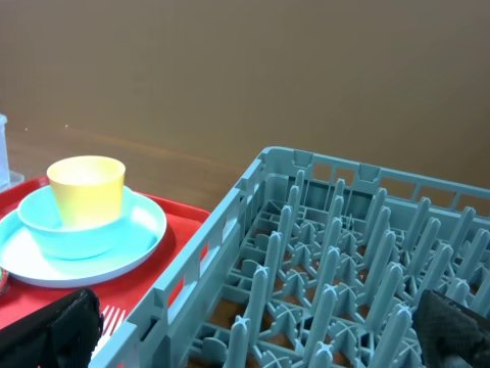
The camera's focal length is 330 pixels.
> To grasp the cup, what opening width is needed?
(1) 0.038 m
(2) 0.068 m
2
